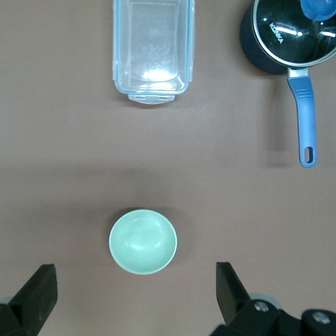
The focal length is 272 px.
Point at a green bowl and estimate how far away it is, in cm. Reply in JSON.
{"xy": [143, 242], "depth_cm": 58.1}
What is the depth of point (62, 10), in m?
0.520
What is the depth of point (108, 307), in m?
0.609
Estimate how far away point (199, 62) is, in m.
0.538
